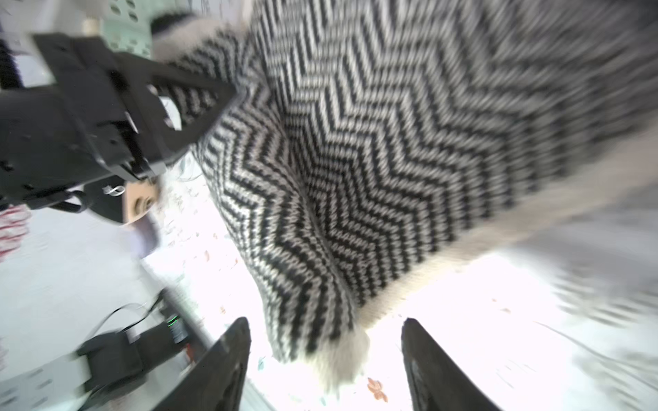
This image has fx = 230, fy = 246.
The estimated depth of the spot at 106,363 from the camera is 33.2cm.
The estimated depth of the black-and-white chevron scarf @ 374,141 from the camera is 14.2cm.
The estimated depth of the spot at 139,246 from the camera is 47.1cm.
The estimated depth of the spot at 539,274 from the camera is 11.4cm.
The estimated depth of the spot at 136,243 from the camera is 47.3cm.
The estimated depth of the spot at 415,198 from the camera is 13.5cm.
